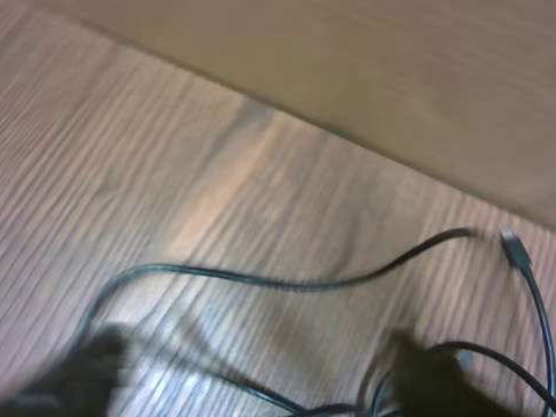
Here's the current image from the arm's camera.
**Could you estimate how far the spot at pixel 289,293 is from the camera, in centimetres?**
26.8 centimetres

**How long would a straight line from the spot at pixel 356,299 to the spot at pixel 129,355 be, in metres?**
0.207 metres

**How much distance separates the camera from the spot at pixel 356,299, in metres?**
0.269 metres

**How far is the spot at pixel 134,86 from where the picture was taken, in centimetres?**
30.7 centimetres

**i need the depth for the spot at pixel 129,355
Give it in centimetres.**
8.4 centimetres

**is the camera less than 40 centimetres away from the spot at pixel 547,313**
yes

